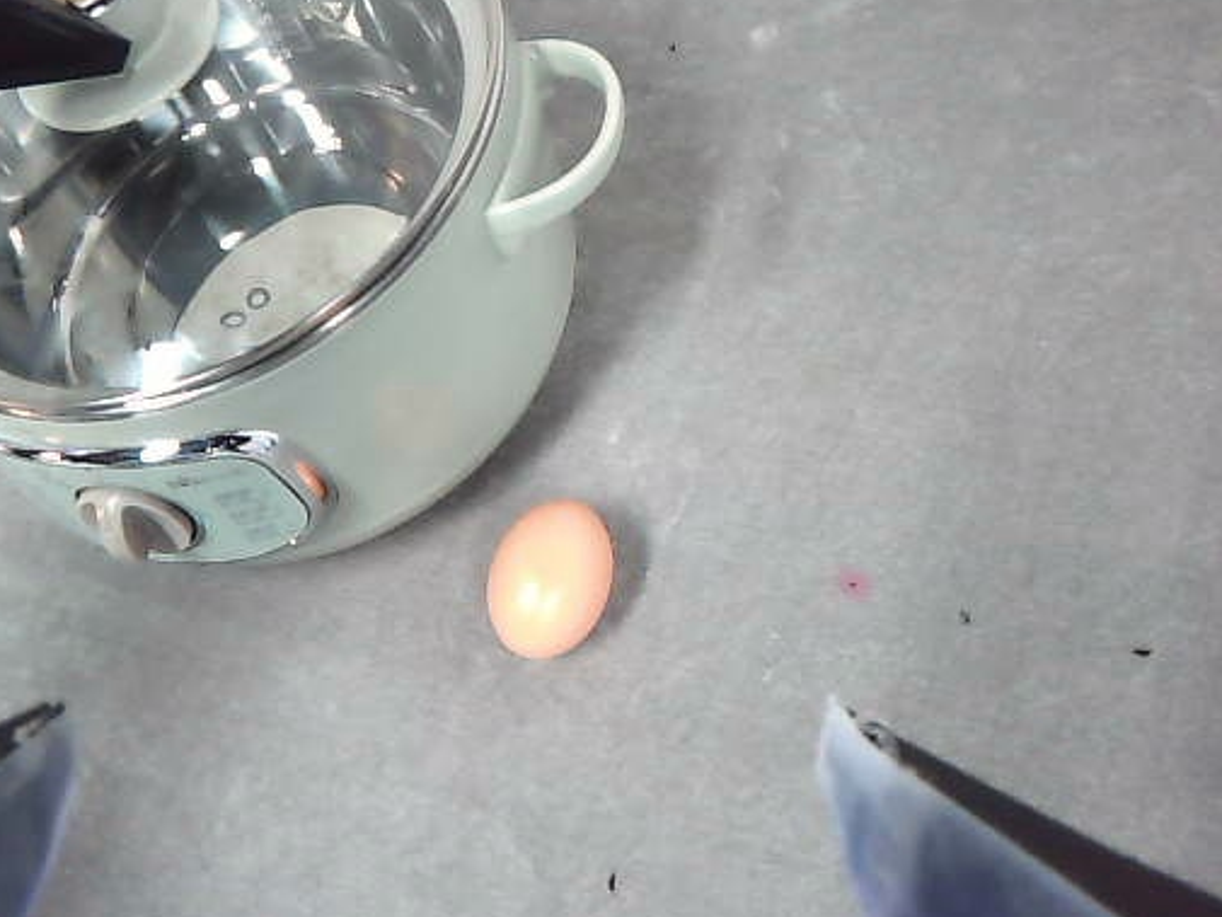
To grasp the egg, the gripper must open about 45 mm.
The image puts the pot at a depth of 354 mm.
The straight-line distance between the egg at pixel x=550, y=579 and the pot at pixel x=383, y=407 is 82 mm.
